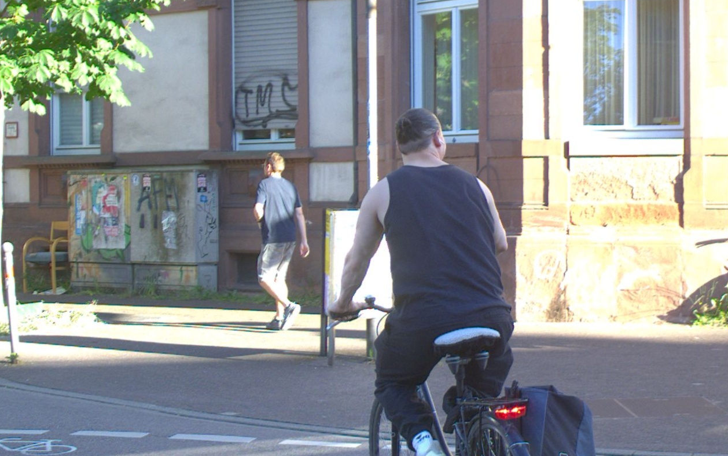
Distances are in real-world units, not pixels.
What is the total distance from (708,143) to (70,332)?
6.44m

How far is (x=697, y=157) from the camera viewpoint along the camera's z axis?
18854 millimetres

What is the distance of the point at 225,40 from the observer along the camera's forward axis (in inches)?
927

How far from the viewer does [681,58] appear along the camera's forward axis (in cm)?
1946

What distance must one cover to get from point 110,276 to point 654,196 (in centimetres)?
793

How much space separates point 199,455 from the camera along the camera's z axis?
12039 mm

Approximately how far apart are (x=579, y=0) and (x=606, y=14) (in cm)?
45

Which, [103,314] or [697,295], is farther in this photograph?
[103,314]

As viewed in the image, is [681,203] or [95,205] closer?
[681,203]

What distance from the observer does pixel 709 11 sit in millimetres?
18778

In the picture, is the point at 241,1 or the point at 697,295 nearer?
the point at 697,295

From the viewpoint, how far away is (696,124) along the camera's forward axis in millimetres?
19436

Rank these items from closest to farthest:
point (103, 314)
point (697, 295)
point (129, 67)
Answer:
point (697, 295), point (129, 67), point (103, 314)

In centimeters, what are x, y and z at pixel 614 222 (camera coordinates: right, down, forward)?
(242, -6, 1909)

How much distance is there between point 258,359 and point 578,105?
13.7 feet

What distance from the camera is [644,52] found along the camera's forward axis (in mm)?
19259

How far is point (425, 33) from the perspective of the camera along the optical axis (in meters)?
21.1

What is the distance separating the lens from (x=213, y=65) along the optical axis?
23.7m

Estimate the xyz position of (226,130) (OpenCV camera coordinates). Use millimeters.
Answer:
(-1631, -1151, 23565)

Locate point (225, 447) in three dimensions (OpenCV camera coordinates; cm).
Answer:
(-87, 136, 1243)

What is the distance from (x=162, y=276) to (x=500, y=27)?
5.90 metres

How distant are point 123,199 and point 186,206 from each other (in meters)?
1.14

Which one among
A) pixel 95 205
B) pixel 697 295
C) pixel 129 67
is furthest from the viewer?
pixel 95 205
